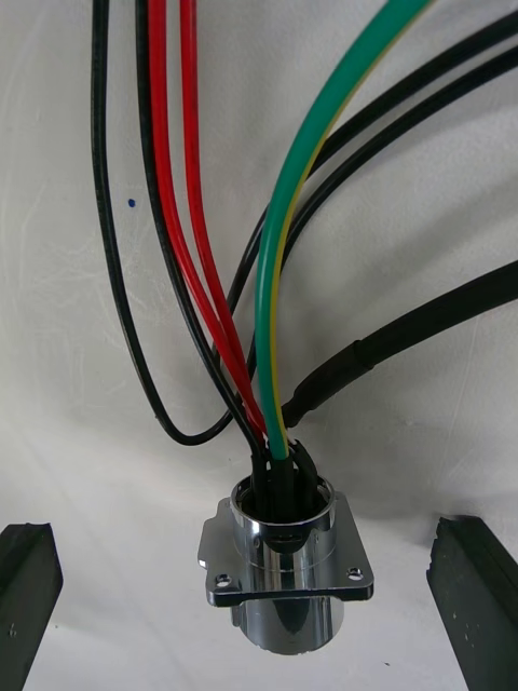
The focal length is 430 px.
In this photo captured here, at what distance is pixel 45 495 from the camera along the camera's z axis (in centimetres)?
15.4

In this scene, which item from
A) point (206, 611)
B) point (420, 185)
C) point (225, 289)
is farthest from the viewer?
point (206, 611)

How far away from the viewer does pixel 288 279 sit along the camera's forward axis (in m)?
0.078

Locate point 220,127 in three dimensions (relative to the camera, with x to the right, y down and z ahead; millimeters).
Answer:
(-6, -35, 69)

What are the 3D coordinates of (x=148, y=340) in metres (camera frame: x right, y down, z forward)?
(-0.025, -0.001, 0.098)

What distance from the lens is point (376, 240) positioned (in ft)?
0.221

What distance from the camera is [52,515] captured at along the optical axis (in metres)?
0.161

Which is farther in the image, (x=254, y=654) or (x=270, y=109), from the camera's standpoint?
(x=254, y=654)

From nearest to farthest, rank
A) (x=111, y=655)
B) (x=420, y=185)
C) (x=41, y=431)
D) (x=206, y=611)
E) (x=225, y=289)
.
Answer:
1. (x=420, y=185)
2. (x=225, y=289)
3. (x=41, y=431)
4. (x=206, y=611)
5. (x=111, y=655)

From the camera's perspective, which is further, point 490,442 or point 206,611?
point 206,611

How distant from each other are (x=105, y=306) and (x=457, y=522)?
0.092 metres

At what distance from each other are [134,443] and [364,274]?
81 millimetres

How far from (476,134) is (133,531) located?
14.5 cm

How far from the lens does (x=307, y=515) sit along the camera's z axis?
0.090 m

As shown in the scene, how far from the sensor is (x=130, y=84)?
7.2cm

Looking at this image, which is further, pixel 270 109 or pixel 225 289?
pixel 225 289

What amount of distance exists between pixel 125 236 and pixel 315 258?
0.040 metres

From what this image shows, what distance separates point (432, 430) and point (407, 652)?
83mm

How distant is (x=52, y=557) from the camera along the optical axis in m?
0.102

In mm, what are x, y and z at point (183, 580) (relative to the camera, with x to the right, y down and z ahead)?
(-25, 83, 148)

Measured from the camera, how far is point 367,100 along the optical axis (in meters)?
0.060

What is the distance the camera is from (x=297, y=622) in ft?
0.279

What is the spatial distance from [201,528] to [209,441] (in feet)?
0.124
